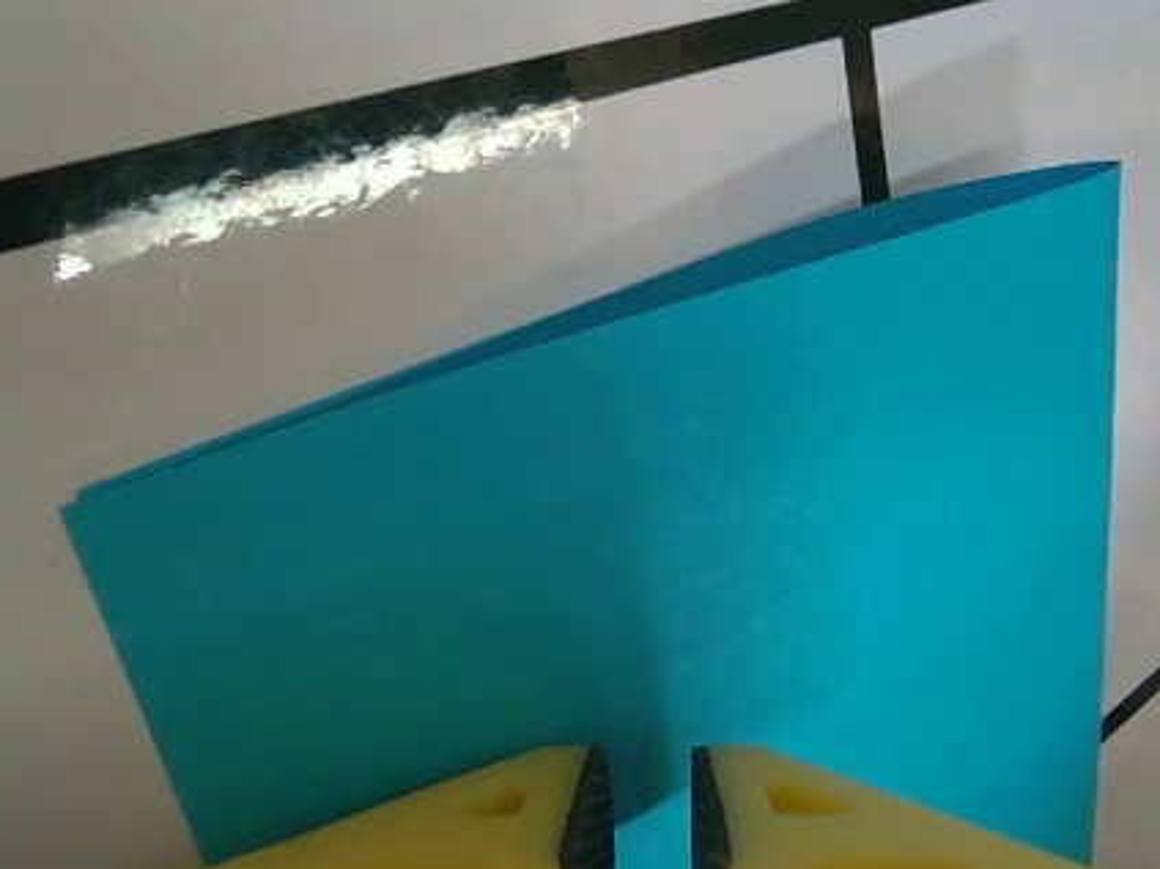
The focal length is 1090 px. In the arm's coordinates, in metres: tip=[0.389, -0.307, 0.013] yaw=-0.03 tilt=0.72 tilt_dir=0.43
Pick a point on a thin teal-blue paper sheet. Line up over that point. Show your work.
Thin teal-blue paper sheet: at (780, 494)
Where the gripper would land: (641, 789)
Error right in the image ≈ 0.012 m
Error up in the image ≈ 0.025 m
Image right, in the arm's axes = (cos(yaw), sin(yaw)) = (cos(-0.03), sin(-0.03)) = (1.000, -0.030)
Image up, in the arm's axes = (-sin(yaw), cos(yaw)) = (0.030, 1.000)
Move = error right × image right + error up × image up = 0.012 × (1.000, -0.030) + 0.025 × (0.030, 1.000) = (0.013, 0.025) m
Target = tip + move = (0.389, -0.307) + (0.013, 0.025) = (0.402, -0.282) m
Distance to move = √(0.013² + 0.025²) = 0.028 m
Lined up to begin with (within 0.02 m)? 0.028 ≥ 0.02, so no
